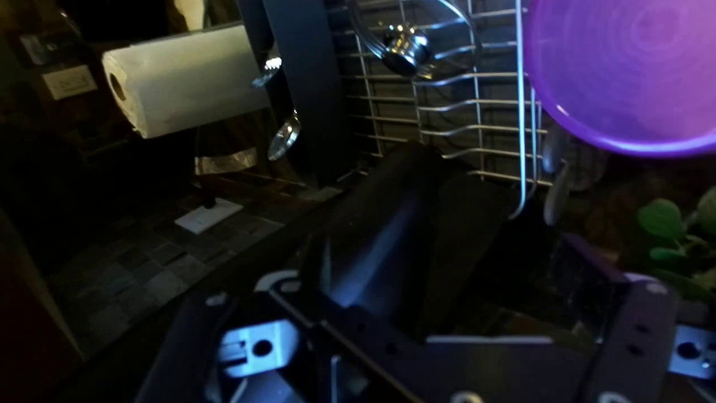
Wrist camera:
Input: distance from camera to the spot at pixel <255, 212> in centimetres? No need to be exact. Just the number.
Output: 89
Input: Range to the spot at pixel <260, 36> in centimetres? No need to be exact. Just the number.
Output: 54
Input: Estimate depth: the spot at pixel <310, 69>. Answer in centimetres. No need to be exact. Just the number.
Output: 56
